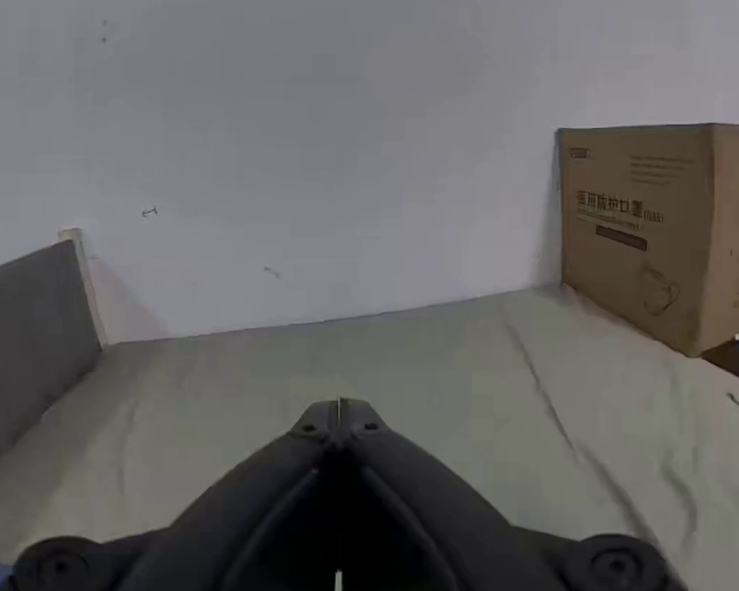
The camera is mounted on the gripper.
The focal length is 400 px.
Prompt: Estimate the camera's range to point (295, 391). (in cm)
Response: It's 83.0 centimetres away.

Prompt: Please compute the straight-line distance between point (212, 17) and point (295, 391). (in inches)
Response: About 39.4 inches.

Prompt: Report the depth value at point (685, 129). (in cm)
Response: I'd estimate 62.6 centimetres.

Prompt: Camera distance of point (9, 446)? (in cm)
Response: The depth is 59.7 centimetres.

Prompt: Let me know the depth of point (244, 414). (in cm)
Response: Looks like 76.0 centimetres.

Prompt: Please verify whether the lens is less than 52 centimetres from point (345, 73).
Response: no

